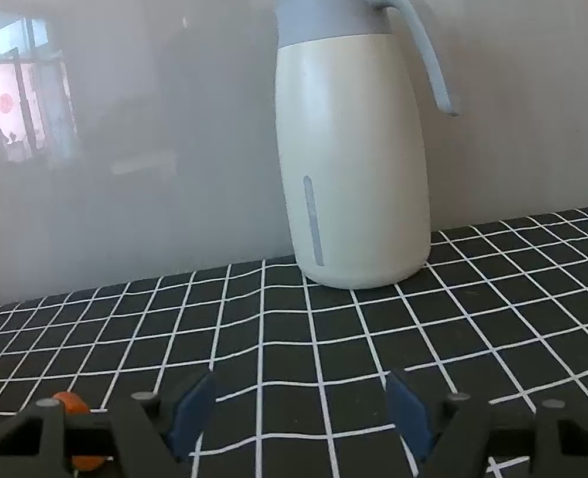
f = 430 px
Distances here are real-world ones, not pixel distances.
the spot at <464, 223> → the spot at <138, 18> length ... 44.0 centimetres
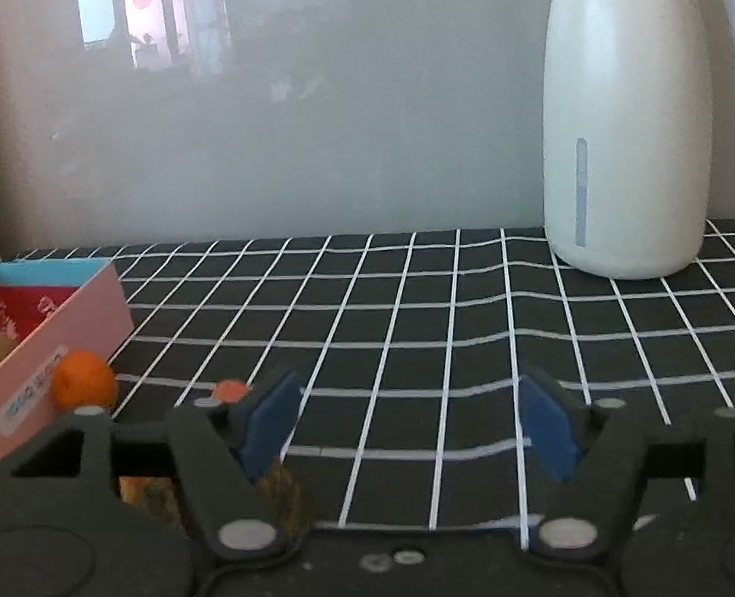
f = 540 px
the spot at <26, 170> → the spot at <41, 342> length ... 43.5 centimetres
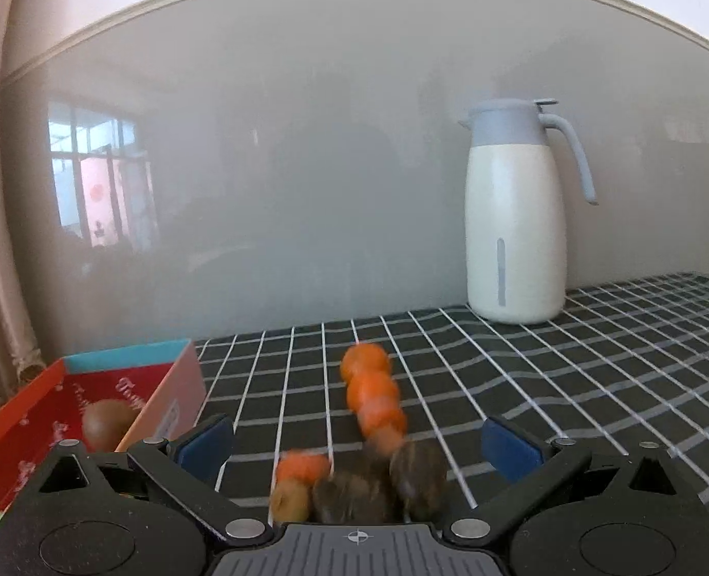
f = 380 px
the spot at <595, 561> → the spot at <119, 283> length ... 62.4 centimetres
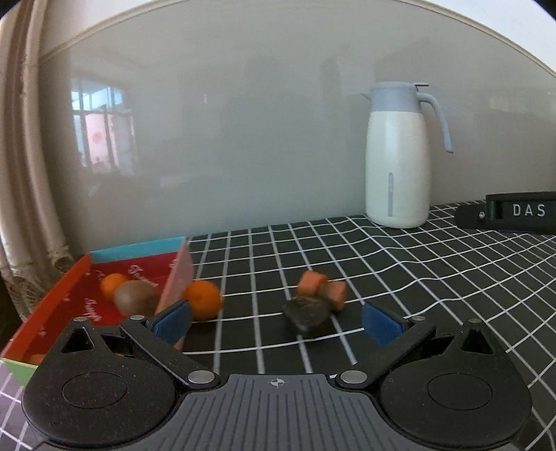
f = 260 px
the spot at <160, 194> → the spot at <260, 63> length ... 34.3 centimetres
